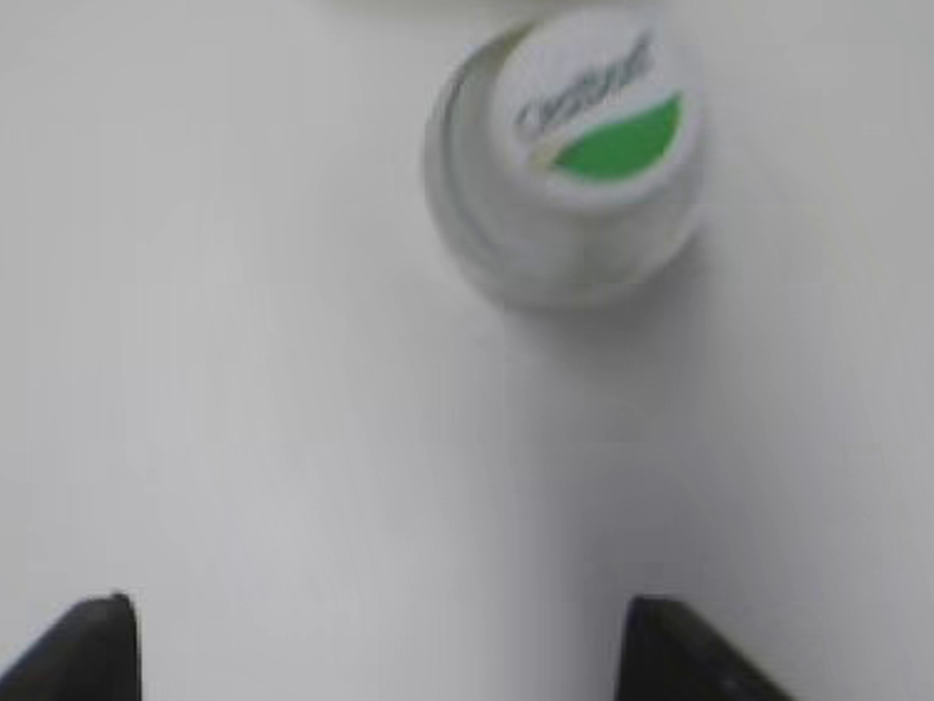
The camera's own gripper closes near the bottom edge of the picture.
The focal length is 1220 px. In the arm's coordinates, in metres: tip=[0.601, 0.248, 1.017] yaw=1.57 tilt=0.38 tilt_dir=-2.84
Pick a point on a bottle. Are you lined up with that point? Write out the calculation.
Bottle: at (562, 152)
Spot straight below the gripper: (449, 463)
Error right in the image ≈ 0.022 m
Error up in the image ≈ 0.063 m
Image right, in the arm's axes = (cos(yaw), sin(yaw)) = (cos(1.57), sin(1.57)) = (0.001, 1.000)
Image up, in the arm's axes = (-sin(yaw), cos(yaw)) = (-1.000, 0.001)
Move = error right × image right + error up × image up = 0.022 × (0.001, 1.000) + 0.063 × (-1.000, 0.001) = (-0.063, 0.022) m
Target = tip + move = (0.601, 0.248) + (-0.063, 0.022) = (0.538, 0.270) m
Length of the move = √((-0.063)² + 0.022²) = 0.067 m
Lined up (within 0.02 m)? 0.067 ≥ 0.02, so no
